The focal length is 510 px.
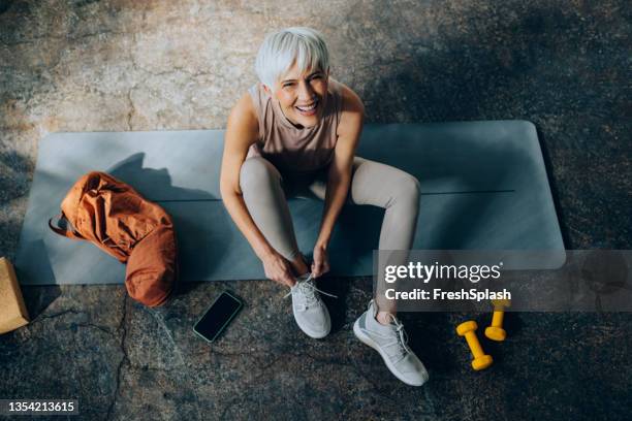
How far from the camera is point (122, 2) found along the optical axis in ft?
9.01

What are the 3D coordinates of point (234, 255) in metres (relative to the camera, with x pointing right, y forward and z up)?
(-0.35, 2.17, -0.19)

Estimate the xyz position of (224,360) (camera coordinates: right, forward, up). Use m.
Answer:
(-0.36, 2.02, -0.60)

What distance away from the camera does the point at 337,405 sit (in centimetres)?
196

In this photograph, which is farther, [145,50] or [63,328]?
[145,50]

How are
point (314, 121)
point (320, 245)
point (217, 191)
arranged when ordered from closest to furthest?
point (314, 121) → point (320, 245) → point (217, 191)

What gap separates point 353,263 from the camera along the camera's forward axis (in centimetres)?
214

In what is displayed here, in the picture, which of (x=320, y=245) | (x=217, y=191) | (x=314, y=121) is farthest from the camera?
(x=217, y=191)

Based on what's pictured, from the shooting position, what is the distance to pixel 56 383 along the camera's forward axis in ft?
6.56

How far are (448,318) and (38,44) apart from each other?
2454mm

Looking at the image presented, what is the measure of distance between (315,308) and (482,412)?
755mm

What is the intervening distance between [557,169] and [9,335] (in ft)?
8.19

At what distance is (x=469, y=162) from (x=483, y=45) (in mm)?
727

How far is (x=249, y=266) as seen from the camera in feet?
7.04

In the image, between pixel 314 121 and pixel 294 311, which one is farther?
pixel 294 311

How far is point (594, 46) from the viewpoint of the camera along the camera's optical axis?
2645 mm

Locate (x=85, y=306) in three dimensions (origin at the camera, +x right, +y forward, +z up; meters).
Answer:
(-0.96, 2.11, -0.40)

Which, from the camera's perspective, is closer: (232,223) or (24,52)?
(232,223)

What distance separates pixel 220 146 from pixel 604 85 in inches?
76.3

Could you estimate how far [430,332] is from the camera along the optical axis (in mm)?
2062

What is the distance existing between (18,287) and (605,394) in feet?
7.85

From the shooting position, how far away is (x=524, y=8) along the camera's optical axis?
8.98ft

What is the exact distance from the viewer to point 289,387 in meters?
1.99
